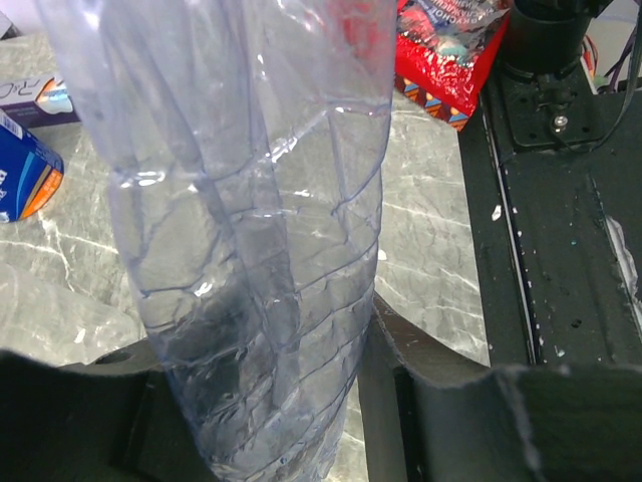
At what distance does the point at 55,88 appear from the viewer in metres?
0.471

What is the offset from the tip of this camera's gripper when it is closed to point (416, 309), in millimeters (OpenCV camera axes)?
(79, 32, 147)

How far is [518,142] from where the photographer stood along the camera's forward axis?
32.9 centimetres

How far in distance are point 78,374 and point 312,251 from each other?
0.048 metres

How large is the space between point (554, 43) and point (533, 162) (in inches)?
3.88

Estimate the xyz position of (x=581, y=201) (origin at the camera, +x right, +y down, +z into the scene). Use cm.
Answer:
(20.2, -3.3, 30.1)

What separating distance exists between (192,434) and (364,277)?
5.1 cm

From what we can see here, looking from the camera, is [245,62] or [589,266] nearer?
[245,62]

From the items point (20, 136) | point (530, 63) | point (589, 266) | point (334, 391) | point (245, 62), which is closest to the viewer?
point (245, 62)

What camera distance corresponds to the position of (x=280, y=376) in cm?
8.6

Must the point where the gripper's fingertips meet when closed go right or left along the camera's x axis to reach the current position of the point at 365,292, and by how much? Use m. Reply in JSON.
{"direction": "right", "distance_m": 0.018}

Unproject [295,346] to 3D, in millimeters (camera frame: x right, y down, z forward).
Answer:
(-5, 23, 87)

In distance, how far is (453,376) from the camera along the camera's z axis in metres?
0.065

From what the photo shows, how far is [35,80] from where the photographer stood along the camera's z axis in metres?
0.486

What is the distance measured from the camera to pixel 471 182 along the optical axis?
0.336 meters

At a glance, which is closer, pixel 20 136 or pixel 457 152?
pixel 457 152

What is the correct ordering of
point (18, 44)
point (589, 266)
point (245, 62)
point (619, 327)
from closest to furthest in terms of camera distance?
1. point (245, 62)
2. point (619, 327)
3. point (589, 266)
4. point (18, 44)

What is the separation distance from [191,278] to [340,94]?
42 mm

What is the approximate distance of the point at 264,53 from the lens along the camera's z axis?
2.45 inches

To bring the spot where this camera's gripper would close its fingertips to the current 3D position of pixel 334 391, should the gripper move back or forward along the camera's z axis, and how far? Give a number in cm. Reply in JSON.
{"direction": "back", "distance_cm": 4.7}

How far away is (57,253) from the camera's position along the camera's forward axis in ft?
1.324

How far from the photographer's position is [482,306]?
286 mm

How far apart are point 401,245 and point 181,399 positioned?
0.267 m

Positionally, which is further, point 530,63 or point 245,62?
point 530,63

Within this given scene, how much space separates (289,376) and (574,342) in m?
0.250

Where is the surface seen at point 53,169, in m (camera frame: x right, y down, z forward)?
(-0.303, -0.085, 0.443)

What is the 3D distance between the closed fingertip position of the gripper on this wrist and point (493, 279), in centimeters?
20.1
